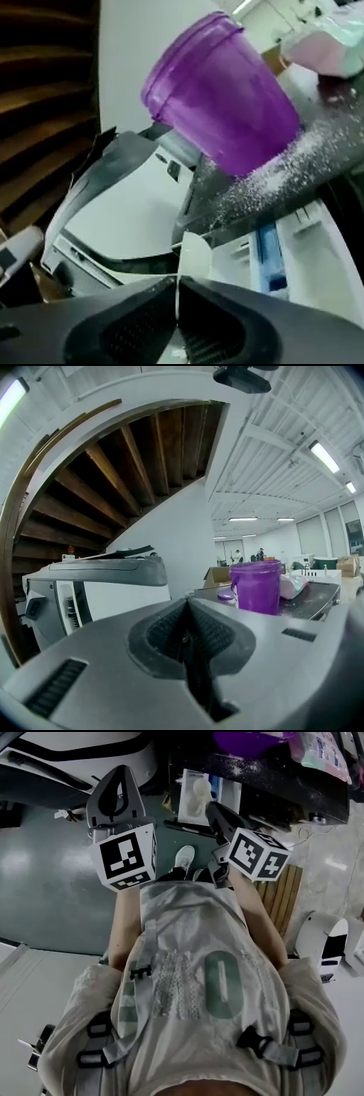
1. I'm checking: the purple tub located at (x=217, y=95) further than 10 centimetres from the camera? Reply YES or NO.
YES.
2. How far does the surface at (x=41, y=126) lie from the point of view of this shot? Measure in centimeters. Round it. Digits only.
108
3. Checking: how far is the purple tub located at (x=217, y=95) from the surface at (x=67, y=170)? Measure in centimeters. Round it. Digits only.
176
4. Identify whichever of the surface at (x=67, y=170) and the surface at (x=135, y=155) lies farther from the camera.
surface at (x=67, y=170)
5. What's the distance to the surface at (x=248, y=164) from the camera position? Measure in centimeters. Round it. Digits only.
21
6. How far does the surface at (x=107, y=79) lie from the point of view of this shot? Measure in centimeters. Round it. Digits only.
141
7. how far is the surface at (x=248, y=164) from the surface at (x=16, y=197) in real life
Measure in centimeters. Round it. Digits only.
138
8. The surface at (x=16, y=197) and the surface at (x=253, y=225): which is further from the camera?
surface at (x=16, y=197)
